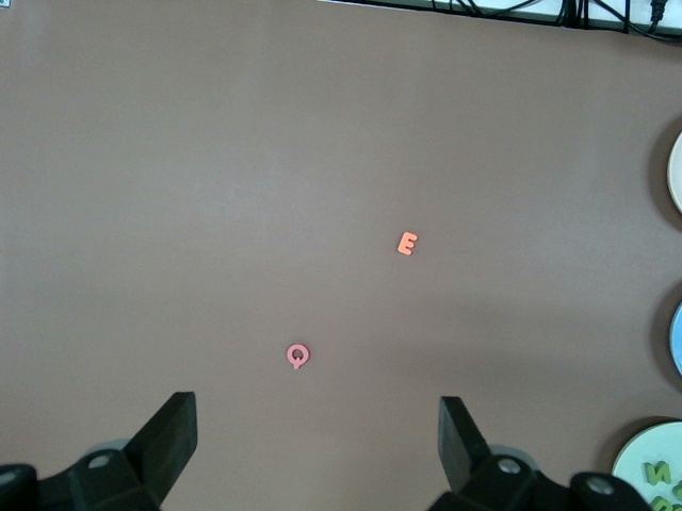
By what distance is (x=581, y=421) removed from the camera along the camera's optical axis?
621 millimetres

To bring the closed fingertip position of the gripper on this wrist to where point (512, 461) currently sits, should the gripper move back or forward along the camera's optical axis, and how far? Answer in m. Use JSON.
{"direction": "back", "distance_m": 0.058}

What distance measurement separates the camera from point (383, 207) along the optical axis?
0.63 meters

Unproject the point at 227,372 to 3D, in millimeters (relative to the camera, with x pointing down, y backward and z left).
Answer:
(178, -656, 186)

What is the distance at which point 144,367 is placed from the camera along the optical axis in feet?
2.18

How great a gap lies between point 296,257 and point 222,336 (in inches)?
6.89

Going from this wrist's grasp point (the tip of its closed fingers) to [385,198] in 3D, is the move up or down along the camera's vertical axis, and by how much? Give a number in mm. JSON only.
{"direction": "up", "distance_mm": 156}

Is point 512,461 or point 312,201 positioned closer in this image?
point 512,461

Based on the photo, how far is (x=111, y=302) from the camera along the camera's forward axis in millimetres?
663

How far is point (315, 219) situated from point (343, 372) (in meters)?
0.24

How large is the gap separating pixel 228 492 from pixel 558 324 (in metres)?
0.58

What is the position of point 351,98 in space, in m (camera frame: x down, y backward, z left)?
(-0.246, -0.627, -0.010)

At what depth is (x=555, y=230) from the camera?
2.014 ft

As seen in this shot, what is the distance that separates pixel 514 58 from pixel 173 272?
0.62 metres

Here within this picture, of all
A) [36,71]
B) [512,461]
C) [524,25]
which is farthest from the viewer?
[36,71]

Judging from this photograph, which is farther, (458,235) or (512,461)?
(458,235)

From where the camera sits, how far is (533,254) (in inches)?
24.31

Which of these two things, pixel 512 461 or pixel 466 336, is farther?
pixel 466 336

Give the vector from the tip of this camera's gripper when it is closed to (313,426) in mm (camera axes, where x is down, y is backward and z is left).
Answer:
(200, -485, 38)

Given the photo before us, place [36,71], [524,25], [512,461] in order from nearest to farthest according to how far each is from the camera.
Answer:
1. [512,461]
2. [524,25]
3. [36,71]

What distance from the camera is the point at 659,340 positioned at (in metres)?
0.61

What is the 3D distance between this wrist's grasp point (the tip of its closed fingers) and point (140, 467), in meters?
0.07

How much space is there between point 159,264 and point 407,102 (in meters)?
0.46

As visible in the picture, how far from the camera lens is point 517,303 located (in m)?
0.62

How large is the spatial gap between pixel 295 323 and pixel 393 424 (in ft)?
0.72

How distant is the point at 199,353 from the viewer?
0.66m

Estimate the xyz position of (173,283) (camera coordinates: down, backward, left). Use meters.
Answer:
(0.038, -0.655, 0.272)
